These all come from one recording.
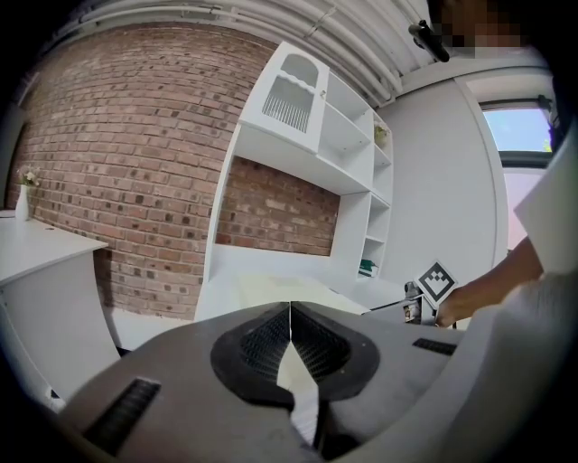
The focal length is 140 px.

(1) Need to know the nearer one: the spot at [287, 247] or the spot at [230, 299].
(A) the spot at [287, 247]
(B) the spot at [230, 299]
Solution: B
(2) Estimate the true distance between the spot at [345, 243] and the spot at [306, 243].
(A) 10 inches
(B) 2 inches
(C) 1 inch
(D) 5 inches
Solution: A
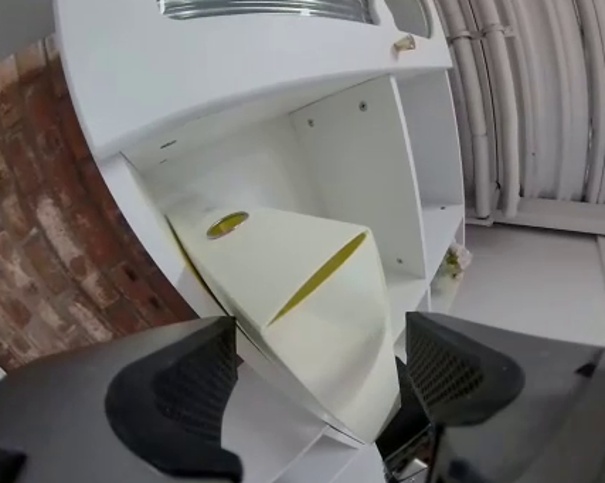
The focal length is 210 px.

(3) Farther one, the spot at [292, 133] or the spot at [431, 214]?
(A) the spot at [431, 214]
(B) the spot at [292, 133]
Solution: A
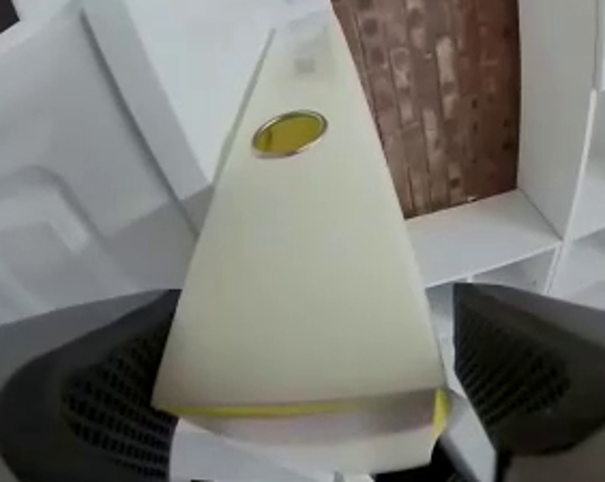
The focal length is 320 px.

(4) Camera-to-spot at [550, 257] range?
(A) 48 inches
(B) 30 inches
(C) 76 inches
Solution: B
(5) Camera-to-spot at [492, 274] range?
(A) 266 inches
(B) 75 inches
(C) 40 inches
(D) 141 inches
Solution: C
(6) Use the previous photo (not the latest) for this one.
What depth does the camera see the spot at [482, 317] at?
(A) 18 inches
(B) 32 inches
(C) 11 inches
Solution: B
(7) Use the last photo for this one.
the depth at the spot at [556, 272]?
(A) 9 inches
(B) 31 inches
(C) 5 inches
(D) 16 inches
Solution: B
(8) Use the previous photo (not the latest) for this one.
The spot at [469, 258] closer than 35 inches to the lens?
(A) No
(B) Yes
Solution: B
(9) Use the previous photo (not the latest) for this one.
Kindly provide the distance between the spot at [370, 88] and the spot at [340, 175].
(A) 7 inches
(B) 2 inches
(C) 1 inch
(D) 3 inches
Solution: A
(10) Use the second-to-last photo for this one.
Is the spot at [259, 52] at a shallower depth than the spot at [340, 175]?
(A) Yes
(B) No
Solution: A
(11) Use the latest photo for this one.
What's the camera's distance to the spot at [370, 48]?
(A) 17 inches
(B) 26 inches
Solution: B
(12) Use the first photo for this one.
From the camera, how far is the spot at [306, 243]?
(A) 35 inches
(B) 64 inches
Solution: A
